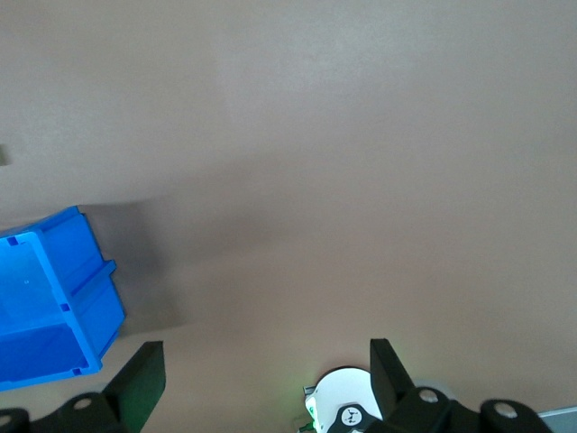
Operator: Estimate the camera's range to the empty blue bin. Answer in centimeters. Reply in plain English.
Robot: The distance from the camera to the empty blue bin is 60.3 cm.
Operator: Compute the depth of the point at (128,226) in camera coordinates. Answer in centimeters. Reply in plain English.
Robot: The z-distance from the camera to the point at (128,226) is 64.3 cm.
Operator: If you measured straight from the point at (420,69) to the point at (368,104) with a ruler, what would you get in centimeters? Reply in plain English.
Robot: The straight-line distance between the point at (420,69) and the point at (368,104) is 9.8 cm.
